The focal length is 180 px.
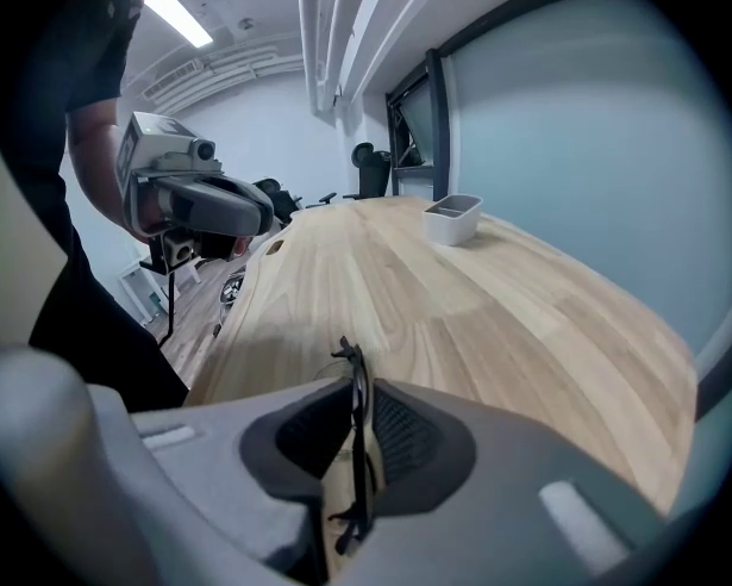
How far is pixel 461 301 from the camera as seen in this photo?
8.55 inches

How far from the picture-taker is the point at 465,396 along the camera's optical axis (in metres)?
0.126

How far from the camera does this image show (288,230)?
0.634m

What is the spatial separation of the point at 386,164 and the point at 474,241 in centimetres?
115.7

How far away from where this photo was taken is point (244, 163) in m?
2.114

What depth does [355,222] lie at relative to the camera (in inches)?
23.39

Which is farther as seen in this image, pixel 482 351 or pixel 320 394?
pixel 482 351

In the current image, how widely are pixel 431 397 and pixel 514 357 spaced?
0.129m

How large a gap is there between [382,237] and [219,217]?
1.237 feet

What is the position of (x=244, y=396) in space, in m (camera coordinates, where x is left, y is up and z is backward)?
(0.114, -0.098, -0.137)

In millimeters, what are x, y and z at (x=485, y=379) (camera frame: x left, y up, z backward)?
(-105, -76, -133)

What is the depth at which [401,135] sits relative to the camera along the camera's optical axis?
1665mm

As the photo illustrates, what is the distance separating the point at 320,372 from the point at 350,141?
307.5 cm

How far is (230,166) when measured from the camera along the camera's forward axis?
81.52 inches

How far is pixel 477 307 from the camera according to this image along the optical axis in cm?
20.5

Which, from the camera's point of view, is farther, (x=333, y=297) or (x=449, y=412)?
(x=333, y=297)

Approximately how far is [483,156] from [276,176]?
280.2cm

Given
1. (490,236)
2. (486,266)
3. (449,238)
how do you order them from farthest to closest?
(490,236)
(449,238)
(486,266)

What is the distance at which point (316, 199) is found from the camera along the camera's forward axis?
2663mm

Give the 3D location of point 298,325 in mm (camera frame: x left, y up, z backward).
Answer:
(83, -41, -211)

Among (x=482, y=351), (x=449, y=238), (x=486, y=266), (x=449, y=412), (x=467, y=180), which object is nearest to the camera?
(x=449, y=412)

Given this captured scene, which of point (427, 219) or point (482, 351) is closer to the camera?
point (482, 351)

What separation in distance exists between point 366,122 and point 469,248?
2219 millimetres
